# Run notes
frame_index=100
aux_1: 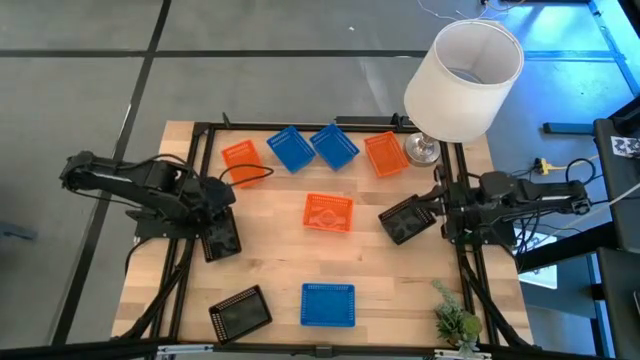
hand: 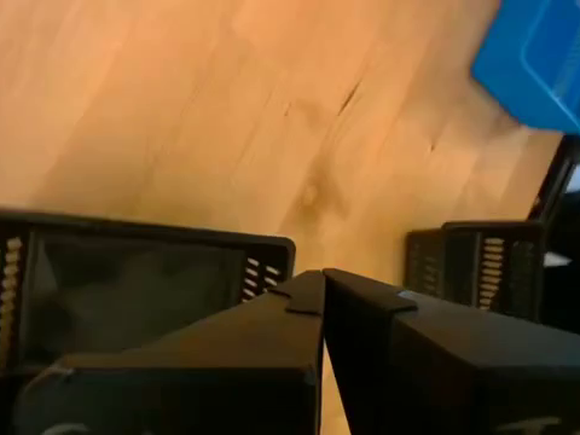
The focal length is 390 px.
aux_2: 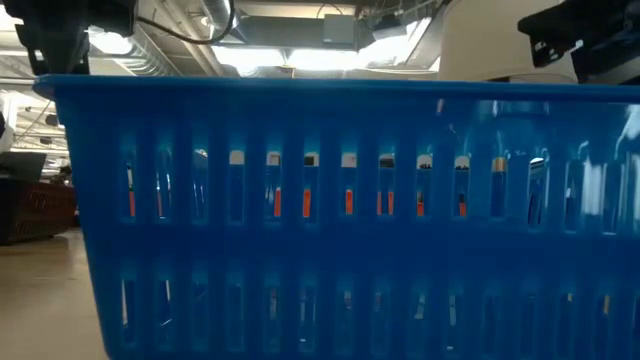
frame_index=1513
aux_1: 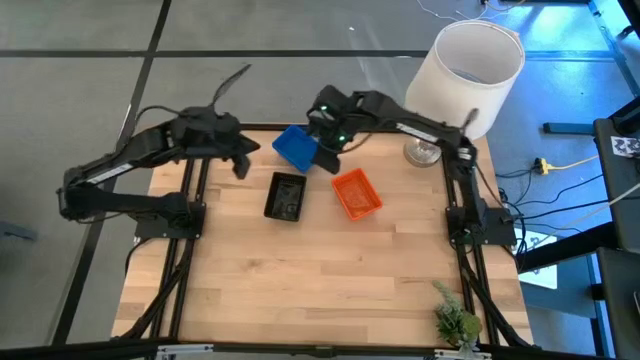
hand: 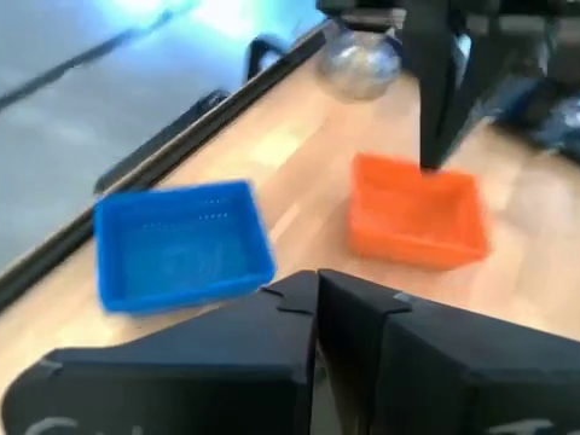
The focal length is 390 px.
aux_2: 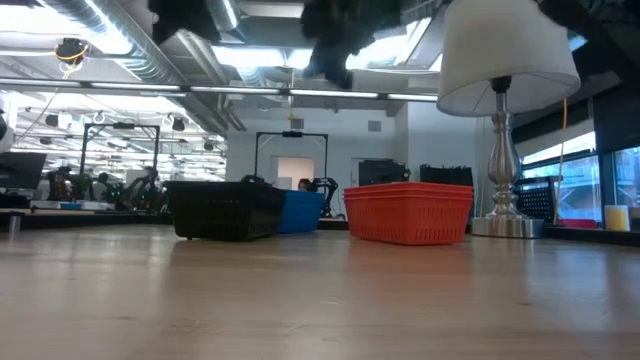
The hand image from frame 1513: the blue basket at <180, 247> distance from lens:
41.9 cm.
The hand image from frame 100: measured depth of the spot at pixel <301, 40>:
27.8 cm.
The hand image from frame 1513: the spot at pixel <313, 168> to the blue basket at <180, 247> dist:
21.6 cm.
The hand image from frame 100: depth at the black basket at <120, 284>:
23.3 cm.
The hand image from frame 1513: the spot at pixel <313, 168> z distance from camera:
53.9 cm.
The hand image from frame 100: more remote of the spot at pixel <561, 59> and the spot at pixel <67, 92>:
The spot at pixel <561, 59>.
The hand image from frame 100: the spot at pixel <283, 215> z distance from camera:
28.4 cm.
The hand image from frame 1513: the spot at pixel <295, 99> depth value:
61.2 cm.
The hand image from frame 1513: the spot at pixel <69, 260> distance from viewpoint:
40.0 cm.
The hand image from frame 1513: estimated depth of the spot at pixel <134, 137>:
157.0 cm.
